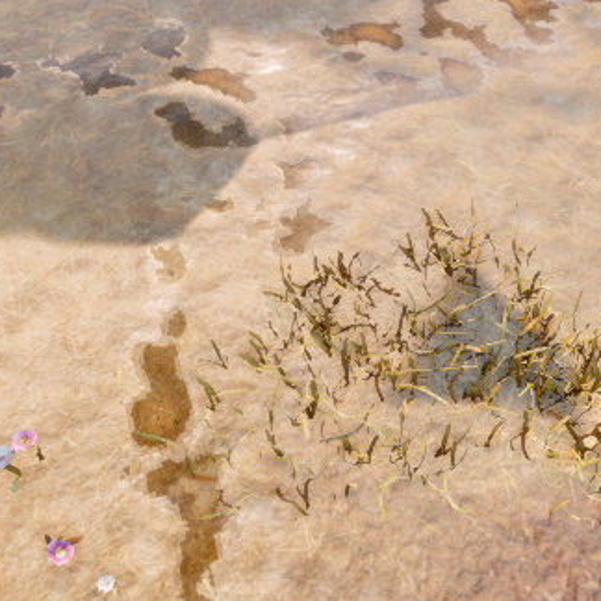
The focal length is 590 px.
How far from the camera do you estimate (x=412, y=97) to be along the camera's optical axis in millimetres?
6277

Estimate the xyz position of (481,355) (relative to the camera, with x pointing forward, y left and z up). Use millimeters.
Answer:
(3936, -1240, -387)

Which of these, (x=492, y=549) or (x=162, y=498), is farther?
(x=162, y=498)

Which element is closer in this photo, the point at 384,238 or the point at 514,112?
the point at 384,238

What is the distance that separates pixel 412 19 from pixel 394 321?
4.74 meters

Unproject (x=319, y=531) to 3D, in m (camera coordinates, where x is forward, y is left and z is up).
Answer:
(3.37, -0.12, -1.38)

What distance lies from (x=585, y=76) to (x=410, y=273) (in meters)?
3.48

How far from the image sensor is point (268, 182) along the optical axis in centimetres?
551

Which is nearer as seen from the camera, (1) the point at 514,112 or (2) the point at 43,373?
(2) the point at 43,373

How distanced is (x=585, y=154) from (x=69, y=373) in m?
4.81

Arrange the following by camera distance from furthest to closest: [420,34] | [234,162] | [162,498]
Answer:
[420,34] → [234,162] → [162,498]

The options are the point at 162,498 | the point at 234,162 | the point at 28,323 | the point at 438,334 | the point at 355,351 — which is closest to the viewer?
the point at 162,498

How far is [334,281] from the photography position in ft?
15.2

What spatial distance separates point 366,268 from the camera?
4.69 m

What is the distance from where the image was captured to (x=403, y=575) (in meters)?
3.17

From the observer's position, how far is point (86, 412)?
4012 millimetres

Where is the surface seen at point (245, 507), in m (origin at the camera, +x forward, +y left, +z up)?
(3.52, 0.33, -1.28)

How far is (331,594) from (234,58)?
224 inches

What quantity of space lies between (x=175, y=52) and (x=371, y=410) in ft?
16.7

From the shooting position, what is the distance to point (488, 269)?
4662mm

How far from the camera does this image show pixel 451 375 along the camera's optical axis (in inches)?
157

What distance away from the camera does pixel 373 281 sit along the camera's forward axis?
4271 millimetres

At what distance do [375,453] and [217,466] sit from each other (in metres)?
1.01
